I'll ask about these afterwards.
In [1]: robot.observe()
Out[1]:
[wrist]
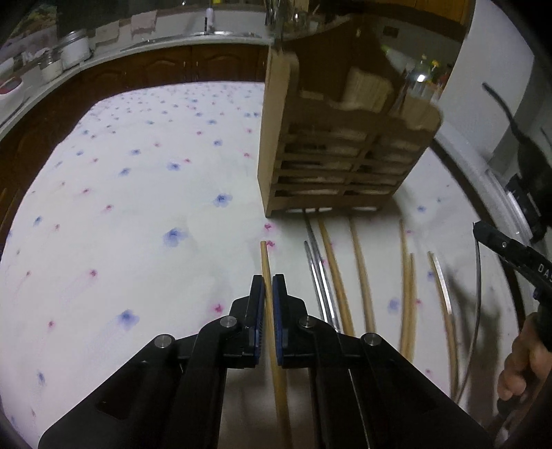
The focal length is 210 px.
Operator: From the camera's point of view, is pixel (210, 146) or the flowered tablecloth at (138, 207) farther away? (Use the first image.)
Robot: Pixel (210, 146)
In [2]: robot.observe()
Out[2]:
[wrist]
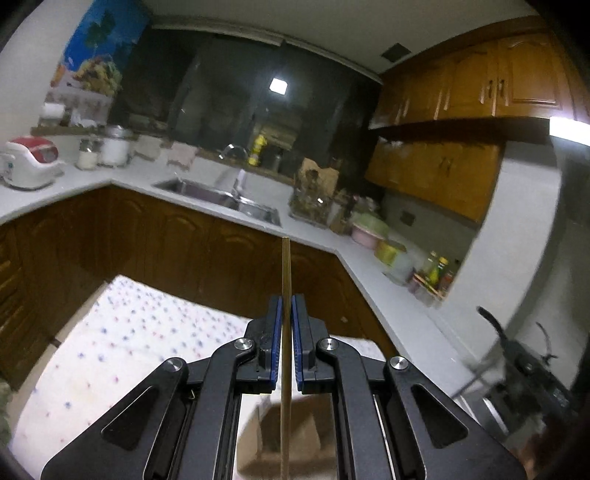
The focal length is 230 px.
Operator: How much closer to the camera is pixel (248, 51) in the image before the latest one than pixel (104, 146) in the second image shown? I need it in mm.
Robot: 240 millimeters
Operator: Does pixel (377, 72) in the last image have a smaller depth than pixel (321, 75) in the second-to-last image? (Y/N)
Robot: N
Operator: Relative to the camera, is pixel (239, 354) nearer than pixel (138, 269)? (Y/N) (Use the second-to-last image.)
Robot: Y
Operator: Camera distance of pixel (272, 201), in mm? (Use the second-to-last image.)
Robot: 179 millimeters
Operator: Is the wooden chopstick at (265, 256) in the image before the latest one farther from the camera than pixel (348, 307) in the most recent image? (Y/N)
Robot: N
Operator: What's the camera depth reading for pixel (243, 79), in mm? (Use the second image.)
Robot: 1514 millimeters
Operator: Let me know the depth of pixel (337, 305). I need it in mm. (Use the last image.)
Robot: 1082 millimeters
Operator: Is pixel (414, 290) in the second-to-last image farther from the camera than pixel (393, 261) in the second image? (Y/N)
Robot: N
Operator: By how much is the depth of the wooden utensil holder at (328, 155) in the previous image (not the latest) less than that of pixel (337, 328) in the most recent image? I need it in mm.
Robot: 859 millimeters
